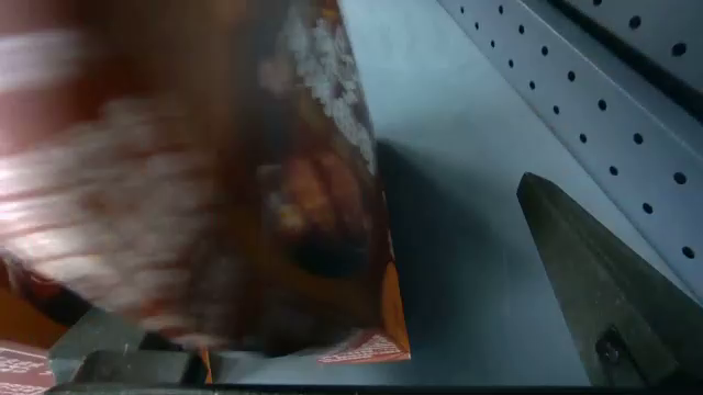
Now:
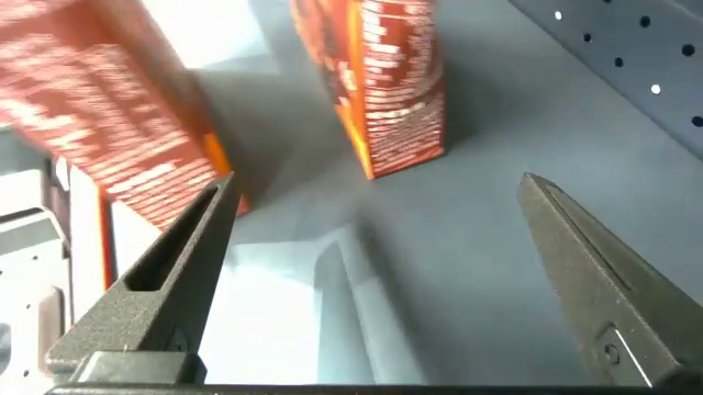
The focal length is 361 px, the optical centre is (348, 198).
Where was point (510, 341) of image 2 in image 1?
out of view
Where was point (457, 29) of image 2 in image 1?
[491, 160]
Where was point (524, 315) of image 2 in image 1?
out of view
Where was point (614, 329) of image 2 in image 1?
on the gripper
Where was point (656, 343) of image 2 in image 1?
on the gripper
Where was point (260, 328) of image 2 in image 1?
out of view
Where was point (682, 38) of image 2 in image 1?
out of view
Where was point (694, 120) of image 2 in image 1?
out of view
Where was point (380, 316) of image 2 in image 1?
out of view
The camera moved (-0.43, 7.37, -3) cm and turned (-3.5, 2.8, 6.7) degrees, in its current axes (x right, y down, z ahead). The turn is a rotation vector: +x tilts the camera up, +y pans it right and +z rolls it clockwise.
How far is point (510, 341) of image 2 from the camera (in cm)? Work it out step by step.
Same point in image 1: out of view, so can't triangulate
Depth by eye ~ 15.6 cm
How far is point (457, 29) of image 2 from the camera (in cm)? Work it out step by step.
Same point in image 1: (491, 160)
Lens distortion: small
With the camera's turn undone = (491, 160) rotated by (3.5, -2.8, -6.7) degrees = (466, 123)
Shift in y = 123 - 29 = 94 px
Pixels from centre = 123 - 198 = -75 px
Depth = (focal length * move down - pixels from centre * move ahead) / shift = (361 * 7.37 - (-75) * (-3)) / 94 = (2660.57 - 225) / 94 = 2435.57 / 94 = 25.9 cm
